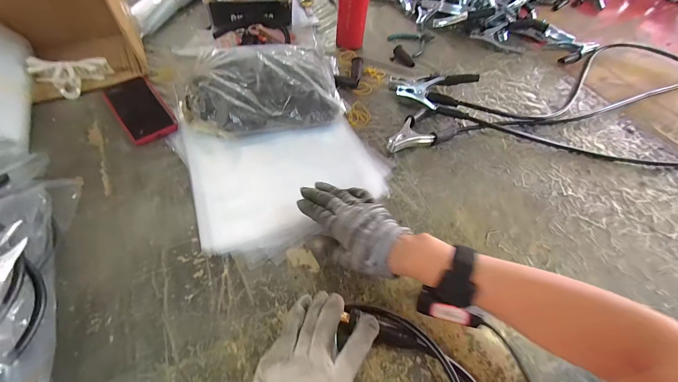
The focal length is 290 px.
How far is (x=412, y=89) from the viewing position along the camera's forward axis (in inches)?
22.53

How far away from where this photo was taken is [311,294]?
366 millimetres

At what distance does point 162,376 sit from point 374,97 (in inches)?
21.45

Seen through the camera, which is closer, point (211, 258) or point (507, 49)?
point (211, 258)

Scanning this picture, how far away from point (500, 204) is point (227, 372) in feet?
1.455

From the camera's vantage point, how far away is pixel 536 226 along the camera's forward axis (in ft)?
1.456

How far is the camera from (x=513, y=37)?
30.10 inches

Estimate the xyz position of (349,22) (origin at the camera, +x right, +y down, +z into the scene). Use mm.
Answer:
(22, -369, 642)

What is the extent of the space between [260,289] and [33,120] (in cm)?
49.1

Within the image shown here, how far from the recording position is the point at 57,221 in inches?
15.62

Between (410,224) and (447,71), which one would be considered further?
(447,71)

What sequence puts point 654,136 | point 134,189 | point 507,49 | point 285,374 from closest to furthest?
1. point 285,374
2. point 134,189
3. point 654,136
4. point 507,49

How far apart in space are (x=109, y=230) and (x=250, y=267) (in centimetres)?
20.2

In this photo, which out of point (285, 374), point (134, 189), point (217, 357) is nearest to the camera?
point (285, 374)

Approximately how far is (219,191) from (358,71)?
14.92 inches

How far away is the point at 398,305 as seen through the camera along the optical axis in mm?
367

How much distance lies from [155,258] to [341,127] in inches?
13.99

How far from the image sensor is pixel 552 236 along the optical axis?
43.9cm

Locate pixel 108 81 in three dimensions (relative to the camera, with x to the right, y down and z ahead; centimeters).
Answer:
(-44.2, -20.9, 55.9)

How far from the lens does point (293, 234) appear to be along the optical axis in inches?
16.21

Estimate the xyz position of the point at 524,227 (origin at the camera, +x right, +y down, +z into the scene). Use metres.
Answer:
(0.280, 0.056, 0.441)

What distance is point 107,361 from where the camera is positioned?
12.35 inches

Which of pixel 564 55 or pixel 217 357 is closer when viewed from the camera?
pixel 217 357
